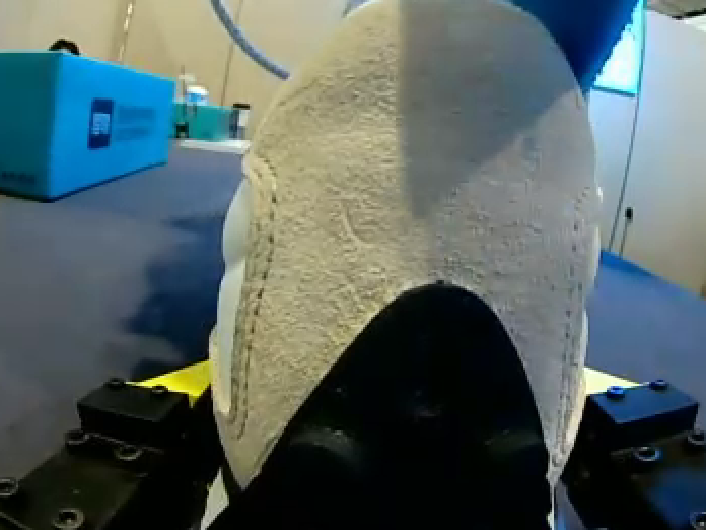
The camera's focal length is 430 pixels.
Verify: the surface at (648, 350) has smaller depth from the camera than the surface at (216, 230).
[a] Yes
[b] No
a

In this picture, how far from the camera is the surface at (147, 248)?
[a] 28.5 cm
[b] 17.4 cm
a

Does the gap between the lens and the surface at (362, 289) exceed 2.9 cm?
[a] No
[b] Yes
b

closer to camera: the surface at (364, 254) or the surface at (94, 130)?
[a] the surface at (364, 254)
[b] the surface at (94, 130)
a

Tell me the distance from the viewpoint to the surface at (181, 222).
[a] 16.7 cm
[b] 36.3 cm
b

